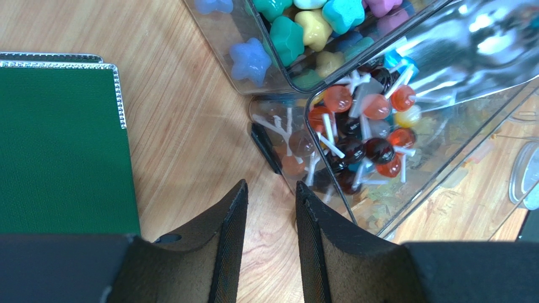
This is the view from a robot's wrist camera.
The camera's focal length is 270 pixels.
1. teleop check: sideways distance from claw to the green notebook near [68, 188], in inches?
3.4 to the left
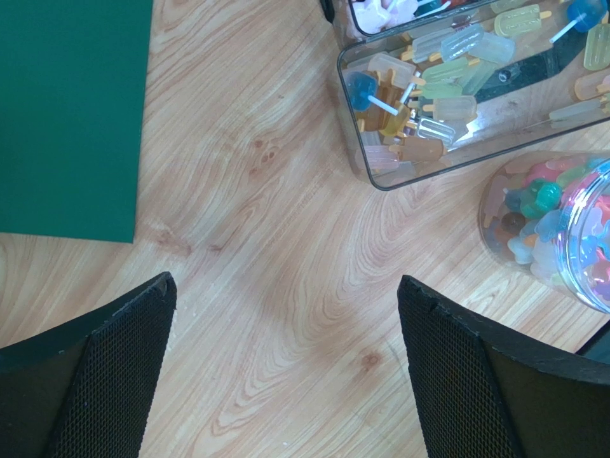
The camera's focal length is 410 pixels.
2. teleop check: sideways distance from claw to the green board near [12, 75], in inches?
6.7 to the left
